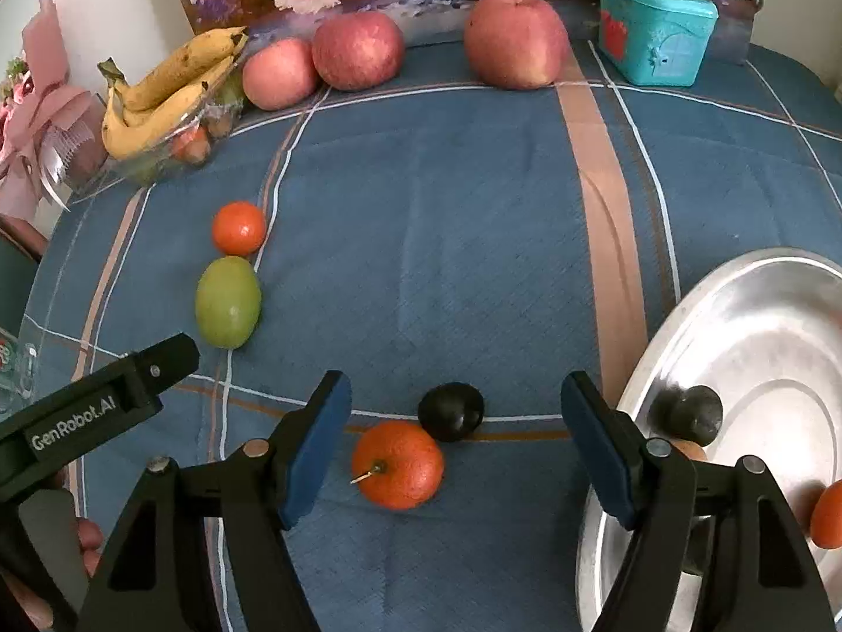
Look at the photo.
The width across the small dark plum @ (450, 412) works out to 0.027 metres.
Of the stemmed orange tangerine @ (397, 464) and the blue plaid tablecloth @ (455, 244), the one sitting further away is the blue plaid tablecloth.
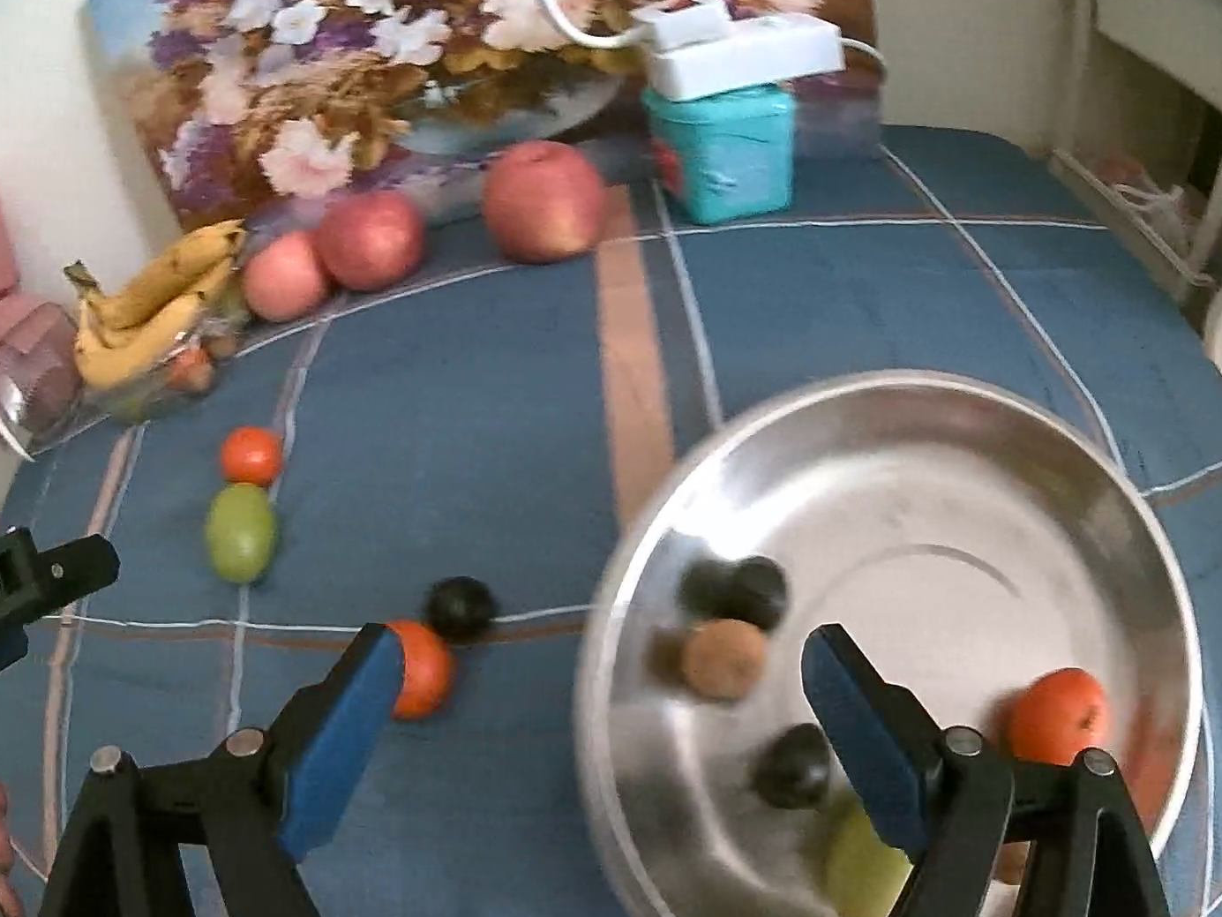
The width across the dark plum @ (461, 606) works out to 0.028 metres.
